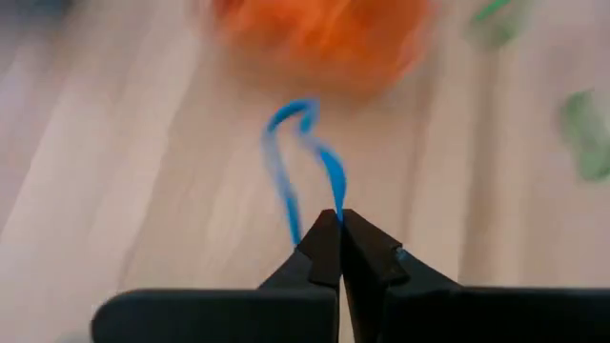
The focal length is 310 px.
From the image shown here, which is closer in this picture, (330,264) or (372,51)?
(330,264)

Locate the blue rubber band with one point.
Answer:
(305, 163)

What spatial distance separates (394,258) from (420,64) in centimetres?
23.7

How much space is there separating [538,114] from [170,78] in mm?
306

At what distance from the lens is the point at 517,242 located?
23.2 centimetres

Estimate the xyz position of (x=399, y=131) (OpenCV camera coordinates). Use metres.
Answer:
(0.074, -0.034, 0.247)

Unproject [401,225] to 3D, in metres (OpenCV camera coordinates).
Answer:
(0.070, 0.038, 0.231)

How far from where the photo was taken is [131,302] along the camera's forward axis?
34 mm

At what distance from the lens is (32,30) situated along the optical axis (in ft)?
0.818

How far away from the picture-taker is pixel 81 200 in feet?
0.729

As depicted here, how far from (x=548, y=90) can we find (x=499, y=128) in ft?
0.200

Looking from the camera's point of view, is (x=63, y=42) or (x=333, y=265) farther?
(x=63, y=42)

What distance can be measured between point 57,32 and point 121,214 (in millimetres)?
164

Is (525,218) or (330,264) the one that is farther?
(525,218)

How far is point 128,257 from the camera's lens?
216 millimetres

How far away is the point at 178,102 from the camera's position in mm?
243

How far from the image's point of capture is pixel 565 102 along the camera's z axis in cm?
26.1

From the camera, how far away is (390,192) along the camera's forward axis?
236 mm

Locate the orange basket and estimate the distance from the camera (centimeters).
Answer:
(319, 38), 22.7 centimeters
